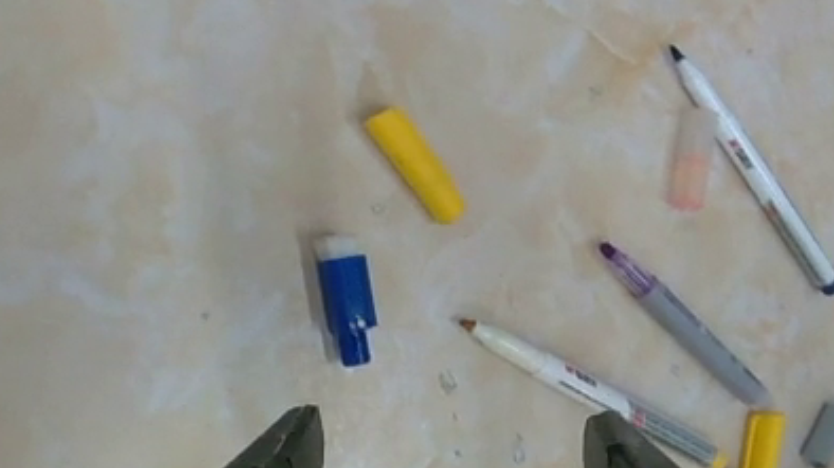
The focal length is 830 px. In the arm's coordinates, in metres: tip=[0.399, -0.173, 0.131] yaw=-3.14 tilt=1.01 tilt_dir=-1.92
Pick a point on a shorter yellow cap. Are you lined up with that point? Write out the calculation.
Shorter yellow cap: at (765, 433)
Where the gripper would land if it went straight down: (280, 408)
Error right in the picture ≈ 0.205 m
Error up in the picture ≈ -0.014 m
Picture right, in the arm's axes = (cos(yaw), sin(yaw)) = (cos(-3.14), sin(-3.14)) = (-1.000, -0.002)
Picture up, in the arm's axes = (-sin(yaw), cos(yaw)) = (0.002, -1.000)
Move = error right · picture right + error up · picture up = 0.205 · (-1.000, -0.002) + (-0.014) · (0.002, -1.000) = (-0.205, 0.014) m
Goal = tip + move = (0.399, -0.173) + (-0.205, 0.014) = (0.194, -0.159) m
Length of the move = √((-0.205)² + 0.014²) = 0.205 m
Lined up (within 0.02 m)? 0.205 ≥ 0.02, so no
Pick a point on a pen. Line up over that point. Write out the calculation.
Pen: at (746, 157)
Where the gripper would land if it went straight down: (280, 408)
Error right in the picture ≈ 0.188 m
Error up in the picture ≈ 0.098 m
Picture right, in the arm's axes = (cos(yaw), sin(yaw)) = (cos(-3.14), sin(-3.14)) = (-1.000, -0.002)
Picture up, in the arm's axes = (-sin(yaw), cos(yaw)) = (0.002, -1.000)
Move = error right · picture right + error up · picture up = 0.188 · (-1.000, -0.002) + 0.098 · (0.002, -1.000) = (-0.188, -0.098) m
Goal = tip + move = (0.399, -0.173) + (-0.188, -0.098) = (0.211, -0.271) m
Length of the move = √((-0.188)² + (-0.098)²) = 0.212 m
Lined up to begin with (within 0.02 m)? 0.212 ≥ 0.02, so no
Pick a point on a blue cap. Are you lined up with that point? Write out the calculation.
Blue cap: at (346, 284)
Where the gripper would land if it went straight down: (280, 408)
Error right in the picture ≈ 0.015 m
Error up in the picture ≈ 0.037 m
Picture right, in the arm's axes = (cos(yaw), sin(yaw)) = (cos(-3.14), sin(-3.14)) = (-1.000, -0.002)
Picture up, in the arm's axes = (-sin(yaw), cos(yaw)) = (0.002, -1.000)
Move = error right · picture right + error up · picture up = 0.015 · (-1.000, -0.002) + 0.037 · (0.002, -1.000) = (-0.015, -0.037) m
Goal = tip + move = (0.399, -0.173) + (-0.015, -0.037) = (0.384, -0.210) m
Length of the move = √((-0.015)² + (-0.037)²) = 0.040 m
Lined up (within 0.02 m)? 0.040 ≥ 0.02, so no
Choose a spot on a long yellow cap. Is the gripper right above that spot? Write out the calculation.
Long yellow cap: at (392, 130)
Where the gripper would land if it went straight down: (280, 408)
Error right in the picture ≈ 0.030 m
Error up in the picture ≈ 0.086 m
Picture right, in the arm's axes = (cos(yaw), sin(yaw)) = (cos(-3.14), sin(-3.14)) = (-1.000, -0.002)
Picture up, in the arm's axes = (-sin(yaw), cos(yaw)) = (0.002, -1.000)
Move = error right · picture right + error up · picture up = 0.030 · (-1.000, -0.002) + 0.086 · (0.002, -1.000) = (-0.030, -0.086) m
Goal = tip + move = (0.399, -0.173) + (-0.030, -0.086) = (0.369, -0.259) m
Length of the move = √((-0.030)² + (-0.086)²) = 0.091 m
Lined up (within 0.02 m)? 0.091 ≥ 0.02, so no
